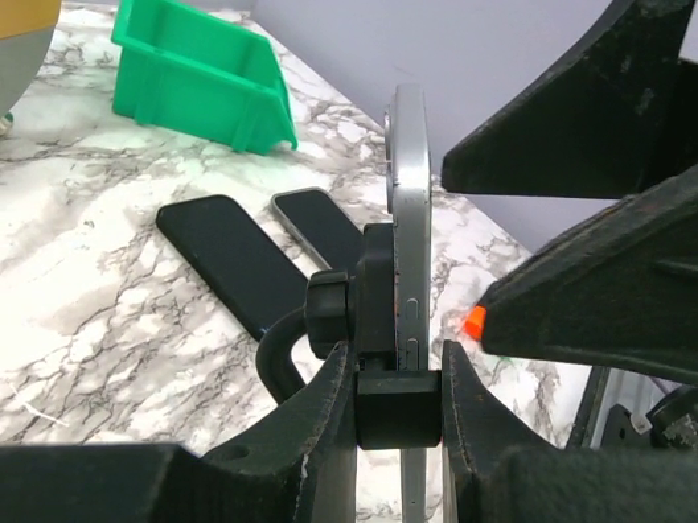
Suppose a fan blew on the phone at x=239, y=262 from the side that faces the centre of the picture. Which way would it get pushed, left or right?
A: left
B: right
A: left
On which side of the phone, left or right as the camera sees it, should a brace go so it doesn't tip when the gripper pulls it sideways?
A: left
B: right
B: right
